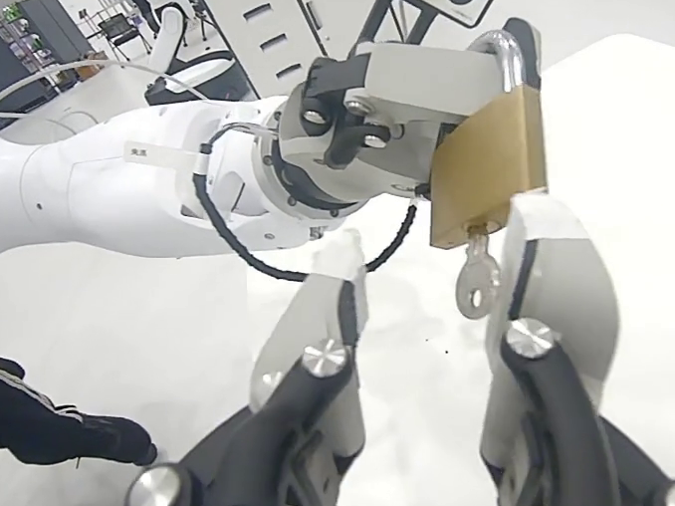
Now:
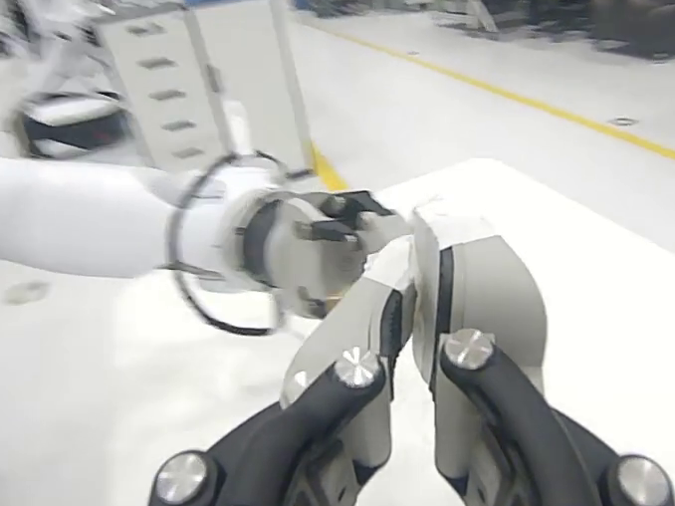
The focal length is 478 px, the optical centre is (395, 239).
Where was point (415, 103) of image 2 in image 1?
out of view
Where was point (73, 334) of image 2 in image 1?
[226, 281]
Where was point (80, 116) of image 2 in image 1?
[200, 78]
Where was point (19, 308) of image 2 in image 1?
[179, 263]
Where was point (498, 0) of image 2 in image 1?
out of view
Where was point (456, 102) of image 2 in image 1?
out of view
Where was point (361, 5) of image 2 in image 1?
out of view
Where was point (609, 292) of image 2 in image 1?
out of view
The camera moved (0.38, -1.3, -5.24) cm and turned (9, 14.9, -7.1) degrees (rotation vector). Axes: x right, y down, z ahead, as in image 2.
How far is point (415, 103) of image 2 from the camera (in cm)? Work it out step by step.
In image 1: out of view, so can't triangulate
Depth ≈ 343.1 cm
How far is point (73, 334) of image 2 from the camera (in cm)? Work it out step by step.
In image 1: (226, 281)
Lens distortion: too large to triangulate
Depth ≈ 156.7 cm
